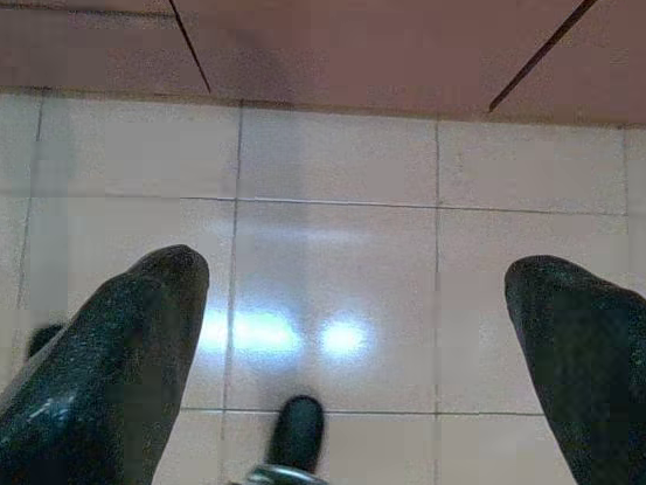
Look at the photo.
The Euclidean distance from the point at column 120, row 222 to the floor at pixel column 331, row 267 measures 303 millimetres.
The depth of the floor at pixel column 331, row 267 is 673 millimetres.
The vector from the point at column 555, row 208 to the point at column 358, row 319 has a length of 331 millimetres.
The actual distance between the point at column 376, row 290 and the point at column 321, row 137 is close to 237 millimetres.
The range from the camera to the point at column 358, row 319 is 664 millimetres.
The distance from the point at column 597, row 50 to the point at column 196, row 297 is 549 millimetres.
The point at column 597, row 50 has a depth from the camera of 492 millimetres.
